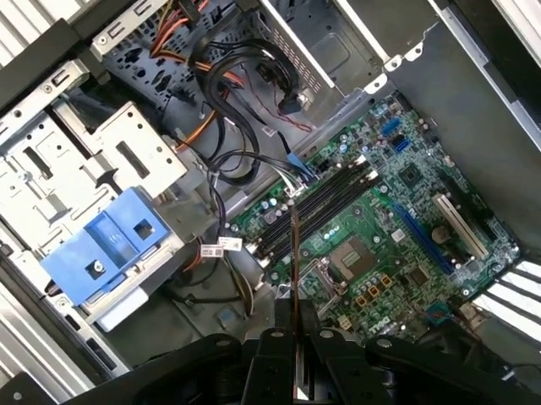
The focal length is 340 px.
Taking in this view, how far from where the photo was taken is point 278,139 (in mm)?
371

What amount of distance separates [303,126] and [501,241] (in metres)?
0.264

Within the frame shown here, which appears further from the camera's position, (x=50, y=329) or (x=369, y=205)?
(x=369, y=205)

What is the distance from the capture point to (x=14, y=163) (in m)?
0.223

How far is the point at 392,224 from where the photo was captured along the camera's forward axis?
376 millimetres

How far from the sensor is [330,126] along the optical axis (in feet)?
1.231

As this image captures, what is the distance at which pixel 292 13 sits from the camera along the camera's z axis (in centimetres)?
35.1

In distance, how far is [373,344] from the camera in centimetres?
10.9

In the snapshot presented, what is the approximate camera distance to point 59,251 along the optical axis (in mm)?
219

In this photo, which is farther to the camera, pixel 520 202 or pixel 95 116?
pixel 520 202

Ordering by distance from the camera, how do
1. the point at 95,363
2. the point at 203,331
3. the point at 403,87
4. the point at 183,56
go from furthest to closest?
1. the point at 203,331
2. the point at 403,87
3. the point at 183,56
4. the point at 95,363

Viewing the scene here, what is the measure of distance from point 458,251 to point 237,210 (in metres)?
0.253

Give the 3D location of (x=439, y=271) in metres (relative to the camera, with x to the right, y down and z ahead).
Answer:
(0.195, 0.075, 0.383)

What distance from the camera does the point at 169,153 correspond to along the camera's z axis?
0.733 ft

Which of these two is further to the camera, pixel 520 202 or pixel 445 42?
pixel 520 202

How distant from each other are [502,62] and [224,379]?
0.246 metres

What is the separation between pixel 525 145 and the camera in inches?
10.55

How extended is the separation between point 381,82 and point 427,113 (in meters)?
0.157

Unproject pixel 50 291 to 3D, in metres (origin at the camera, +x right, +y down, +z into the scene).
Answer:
(-0.150, 0.058, 0.225)

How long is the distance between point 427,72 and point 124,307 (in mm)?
325

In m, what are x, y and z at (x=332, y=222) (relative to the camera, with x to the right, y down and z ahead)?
(0.069, 0.018, 0.375)

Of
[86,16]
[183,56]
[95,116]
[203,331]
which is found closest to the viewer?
[86,16]

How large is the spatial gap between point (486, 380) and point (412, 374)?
0.060ft
